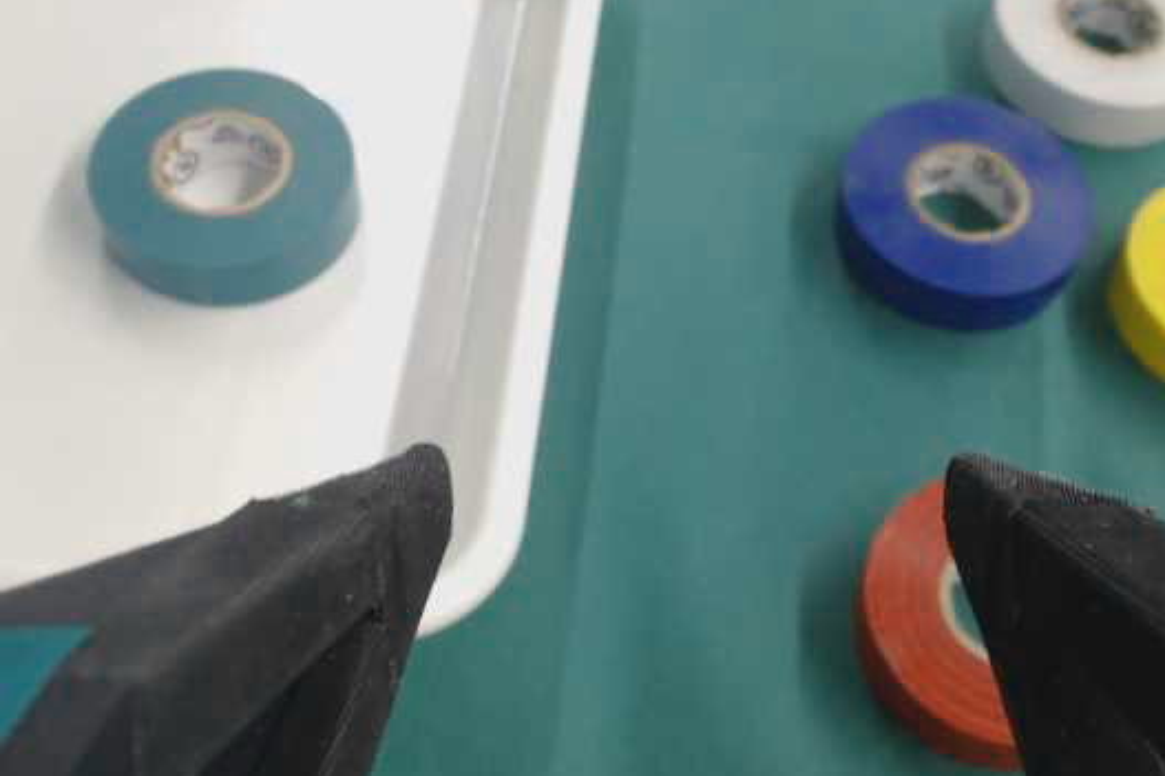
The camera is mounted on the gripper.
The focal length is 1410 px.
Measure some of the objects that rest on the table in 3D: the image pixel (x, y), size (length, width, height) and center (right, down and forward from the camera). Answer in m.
blue tape roll: [909, 257]; [0.074, 0.070, 0.019]; [0.111, -0.050, 0.410] m
blue tape roll: [206, 186]; [0.067, 0.067, 0.023]; [-0.097, -0.053, 0.399] m

